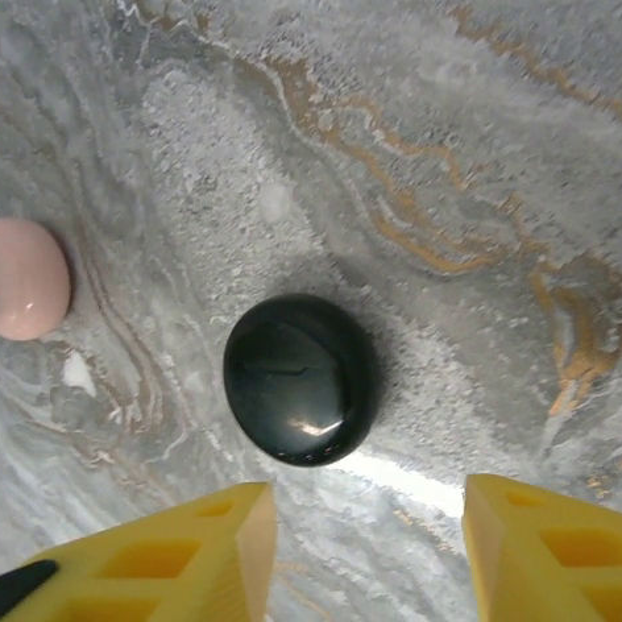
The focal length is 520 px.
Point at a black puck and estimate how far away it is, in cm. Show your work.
Location: (301, 365)
Edges: (302, 295), (302, 465)
Apparent span = 465 - 295 = 170 px
True span ≈ 4.7 cm
Distance = focal length · true span / apparent span = 520 · 4.7 / 170 = 14.4 cm
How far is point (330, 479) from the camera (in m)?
0.16
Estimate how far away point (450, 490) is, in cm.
14.3
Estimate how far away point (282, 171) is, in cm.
15.2
